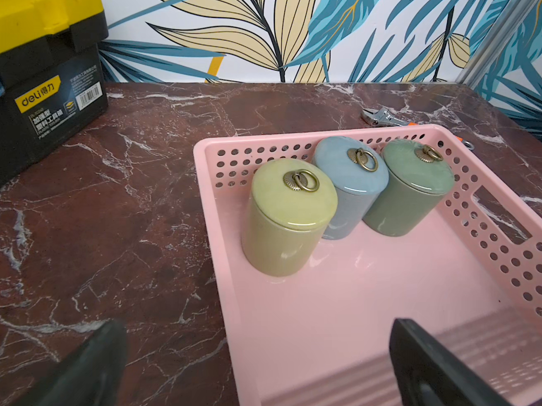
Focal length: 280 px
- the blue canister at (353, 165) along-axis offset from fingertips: 19 cm.
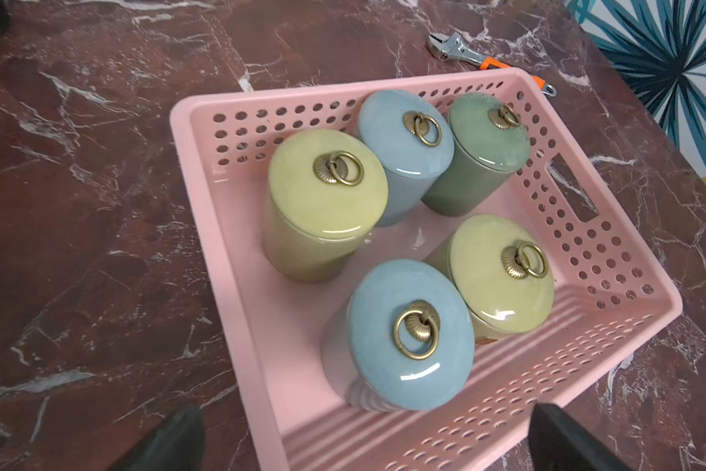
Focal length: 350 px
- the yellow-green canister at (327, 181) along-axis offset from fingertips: 14 cm.
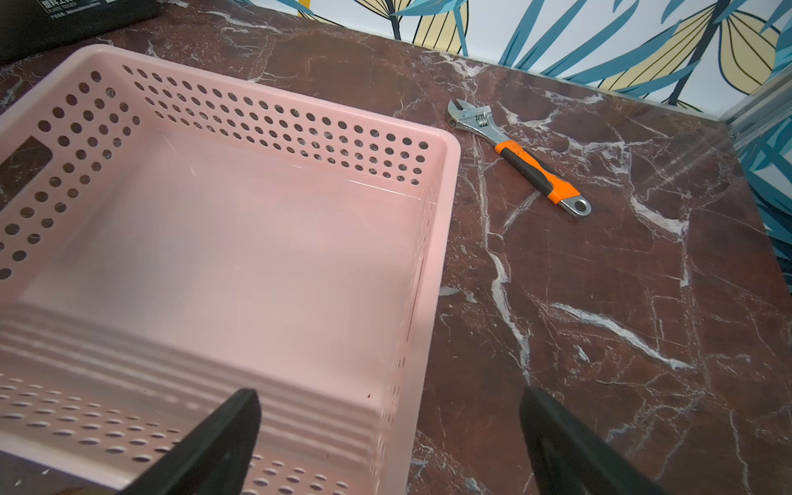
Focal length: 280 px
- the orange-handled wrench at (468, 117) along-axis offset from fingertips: 31 cm.
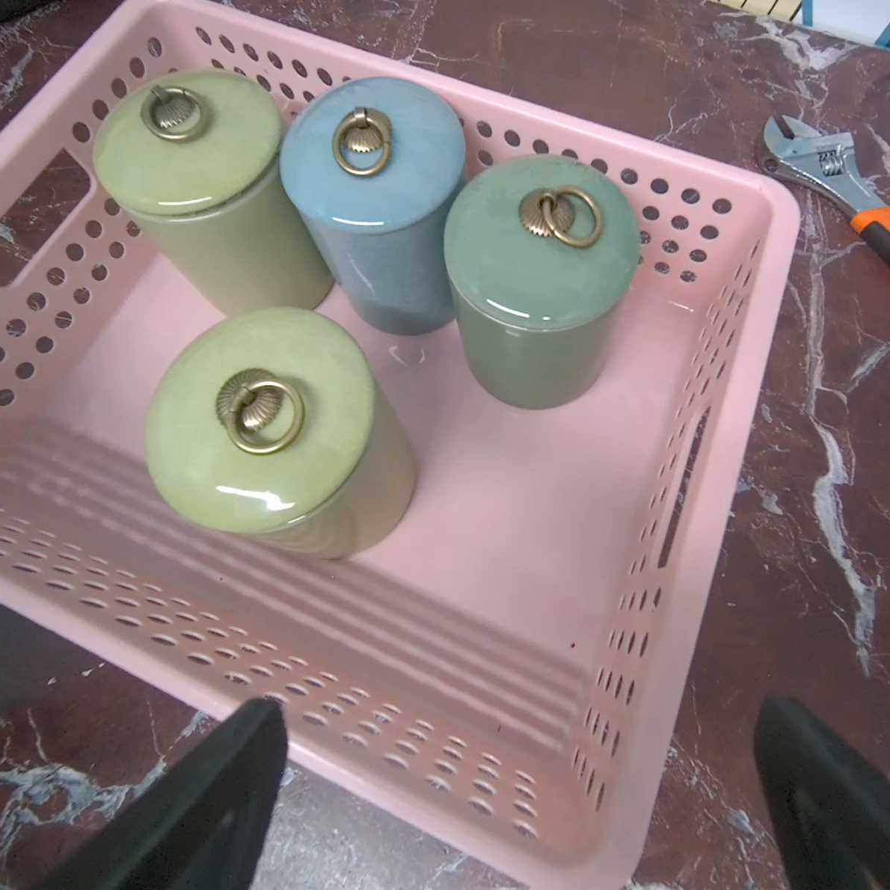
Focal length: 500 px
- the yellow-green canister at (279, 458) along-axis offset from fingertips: 8 cm.
